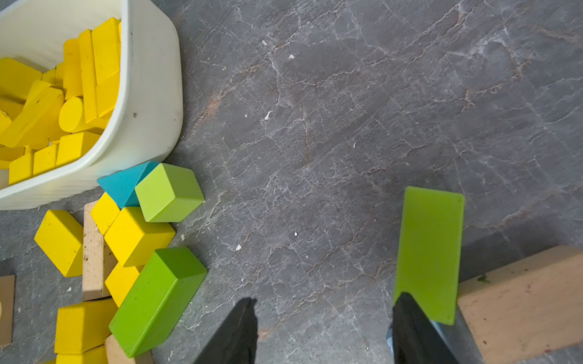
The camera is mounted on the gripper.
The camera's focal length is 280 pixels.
### What's the camera's distance to the point at x=313, y=210?
[A] 20 cm [B] 28 cm
A

### Give me the range from the camera to the flat green block near x=429, y=251.
[A] 20 cm [B] 14 cm
B

### distance camera the tan block near x=543, y=304
[A] 12 cm [B] 25 cm [C] 17 cm
A

### How far does the point at x=41, y=348 lie from the point of view of this shot?
[A] 30 cm [B] 10 cm [C] 17 cm
A

### I'd like to know how much farther the point at x=118, y=109 is than the point at x=405, y=233 from where the camera is.
[A] 9 cm [B] 5 cm [C] 1 cm [D] 2 cm
B

### I want to know how far the tan block near x=543, y=304 is from the flat green block near x=429, y=251.
[A] 1 cm [B] 5 cm [C] 3 cm [D] 2 cm
B

### Any idea how far the point at x=313, y=210 is from the point at x=534, y=158?
[A] 8 cm [B] 40 cm [C] 14 cm [D] 23 cm
C

